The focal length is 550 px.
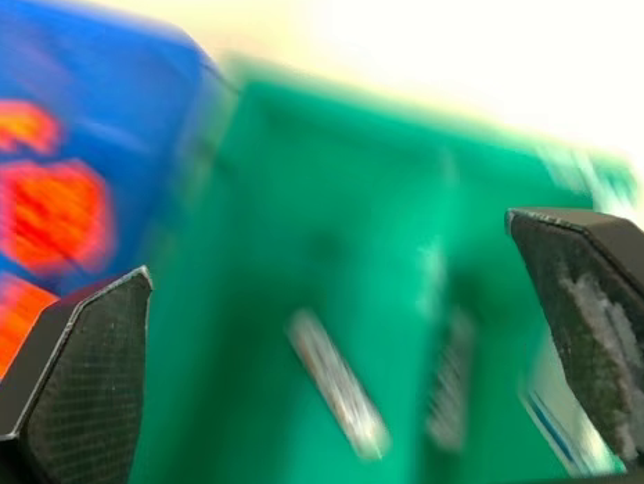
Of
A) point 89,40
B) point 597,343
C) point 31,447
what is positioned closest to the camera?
point 31,447

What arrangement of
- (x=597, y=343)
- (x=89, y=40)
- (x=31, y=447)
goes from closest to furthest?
1. (x=31, y=447)
2. (x=597, y=343)
3. (x=89, y=40)

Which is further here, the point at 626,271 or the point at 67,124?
the point at 67,124

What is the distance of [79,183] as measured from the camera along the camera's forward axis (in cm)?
21.6

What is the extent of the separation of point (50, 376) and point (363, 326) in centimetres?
17.6

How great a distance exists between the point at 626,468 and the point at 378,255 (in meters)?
0.167

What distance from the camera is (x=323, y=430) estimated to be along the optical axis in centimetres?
21.7

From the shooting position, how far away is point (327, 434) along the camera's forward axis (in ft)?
0.713

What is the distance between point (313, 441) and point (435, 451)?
46mm

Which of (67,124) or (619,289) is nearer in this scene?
(619,289)

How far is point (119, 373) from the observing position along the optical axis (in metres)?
0.084

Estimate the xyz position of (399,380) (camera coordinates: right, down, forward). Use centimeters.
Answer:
(3.1, 5.6, 22.7)

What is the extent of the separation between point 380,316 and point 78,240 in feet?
0.417

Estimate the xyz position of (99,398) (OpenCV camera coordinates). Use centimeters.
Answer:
(-3.1, 2.2, 7.5)

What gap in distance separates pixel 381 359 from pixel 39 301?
137mm

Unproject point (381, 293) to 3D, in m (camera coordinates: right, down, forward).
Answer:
(0.025, 0.022, 0.236)

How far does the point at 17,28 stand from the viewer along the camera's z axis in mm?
196

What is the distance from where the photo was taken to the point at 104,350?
8.0 cm

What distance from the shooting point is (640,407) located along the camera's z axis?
7.1 centimetres

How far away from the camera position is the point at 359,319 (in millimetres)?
232

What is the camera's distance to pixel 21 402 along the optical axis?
6.0 centimetres

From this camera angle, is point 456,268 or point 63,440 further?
point 456,268

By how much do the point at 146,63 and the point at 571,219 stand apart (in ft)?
0.552
